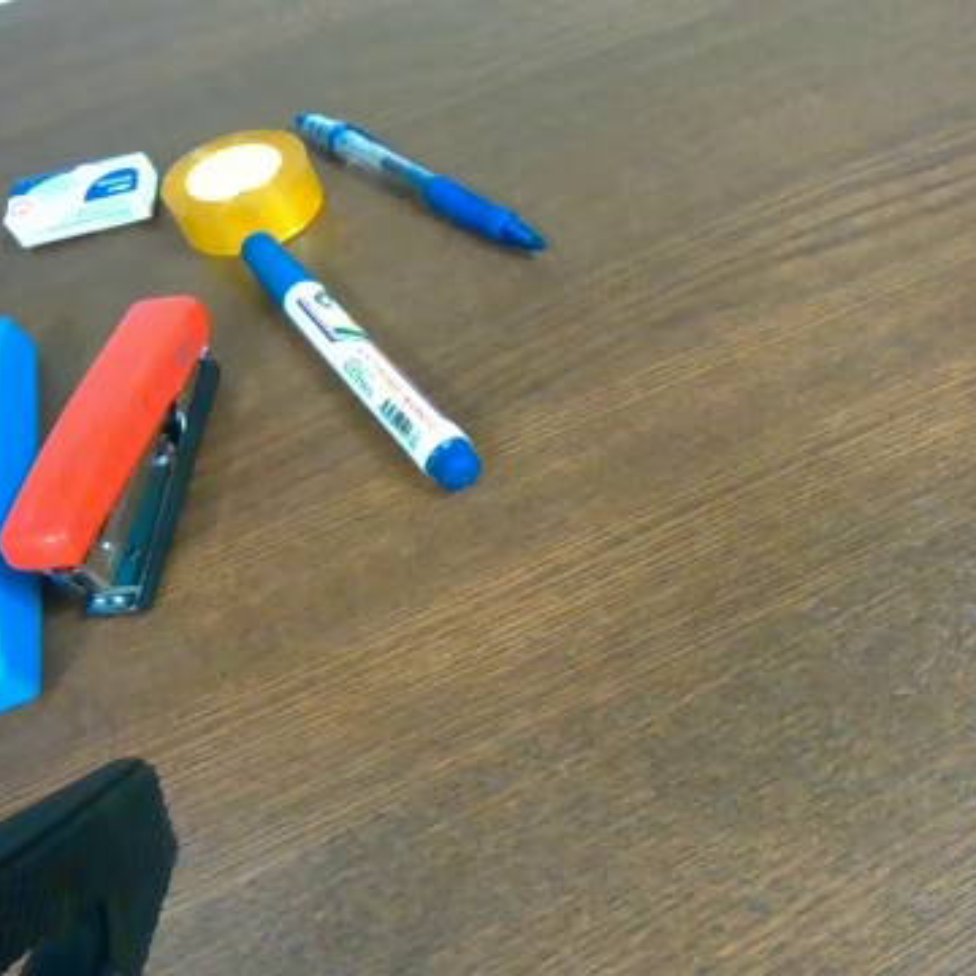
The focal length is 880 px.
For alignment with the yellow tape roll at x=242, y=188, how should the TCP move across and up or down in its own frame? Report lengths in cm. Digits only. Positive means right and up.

[-13.4, 3.0]

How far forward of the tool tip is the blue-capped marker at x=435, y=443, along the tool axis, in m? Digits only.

0.158

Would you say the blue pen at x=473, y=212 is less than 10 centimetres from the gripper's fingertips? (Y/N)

N

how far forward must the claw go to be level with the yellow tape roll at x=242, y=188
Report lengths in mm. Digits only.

265

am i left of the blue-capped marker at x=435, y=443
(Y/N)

N

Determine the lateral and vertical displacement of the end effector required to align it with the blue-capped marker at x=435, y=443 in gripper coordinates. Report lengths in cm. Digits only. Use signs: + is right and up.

[-4.8, -2.5]

